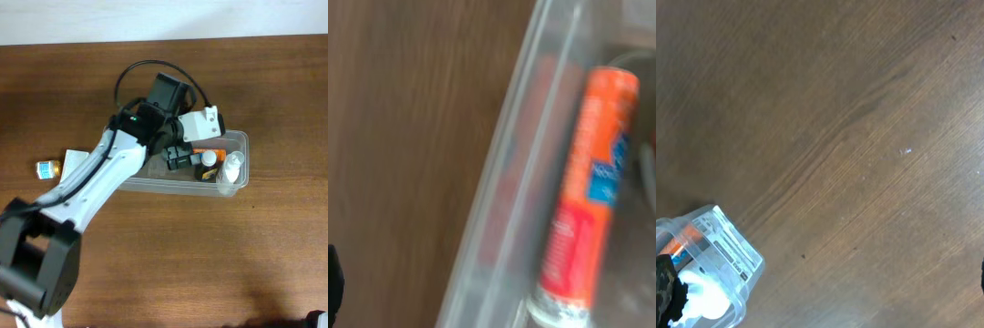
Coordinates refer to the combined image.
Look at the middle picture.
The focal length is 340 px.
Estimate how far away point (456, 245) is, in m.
0.24
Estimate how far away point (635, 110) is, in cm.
18.9
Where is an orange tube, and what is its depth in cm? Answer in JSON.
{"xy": [584, 194], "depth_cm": 17.7}
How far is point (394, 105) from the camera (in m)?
0.27
